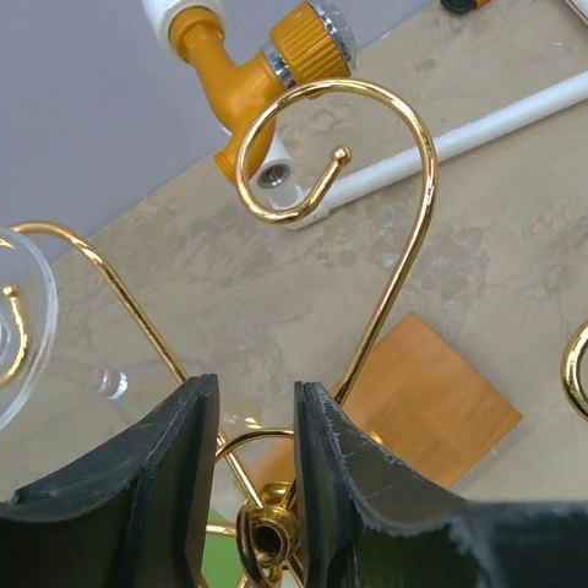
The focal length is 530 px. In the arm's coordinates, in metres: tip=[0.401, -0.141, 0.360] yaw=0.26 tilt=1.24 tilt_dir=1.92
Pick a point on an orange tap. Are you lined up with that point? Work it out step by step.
Orange tap: pixel (305, 55)
Spot straight below the gripper: (376, 471)
Offset right in the image: about 0.010 m (measured parallel to the ground, though from here the point appears left of the landing spot)
Offset up in the image: about 0.150 m
Image right, in the arm's axes = (cos(yaw), sin(yaw)) = (cos(0.26), sin(0.26)) = (0.966, 0.257)
Image up, in the arm's axes = (-sin(yaw), cos(yaw)) = (-0.257, 0.966)
Move = offset right * image right + offset up * image up = 0.010 * (0.966, 0.257) + 0.150 * (-0.257, 0.966) = (-0.029, 0.147) m
Target = tip + move = (0.401, -0.141) + (-0.029, 0.147) = (0.372, 0.006) m
Length of the move = sqrt((-0.029)^2 + 0.147^2) = 0.150 m
Lined up (within 0.02 m)? 0.150 >= 0.02, so no
